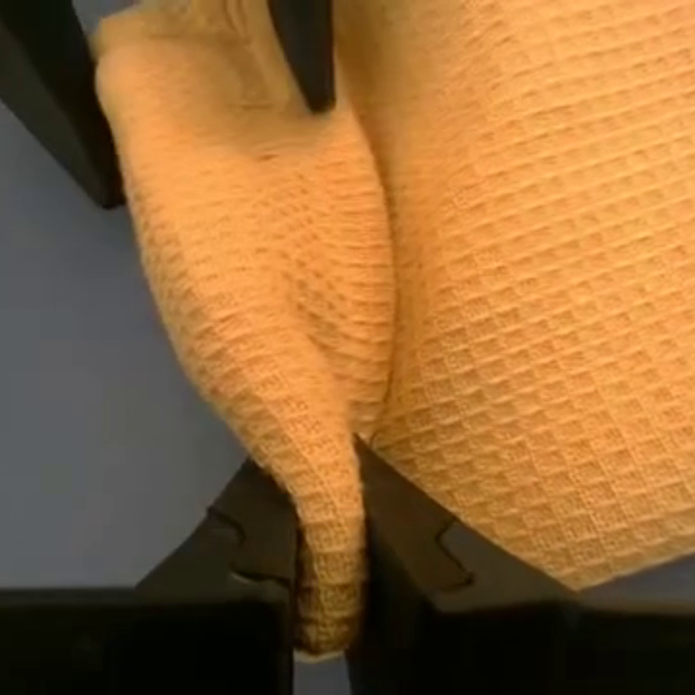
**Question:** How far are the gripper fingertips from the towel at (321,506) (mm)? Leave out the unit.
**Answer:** 30

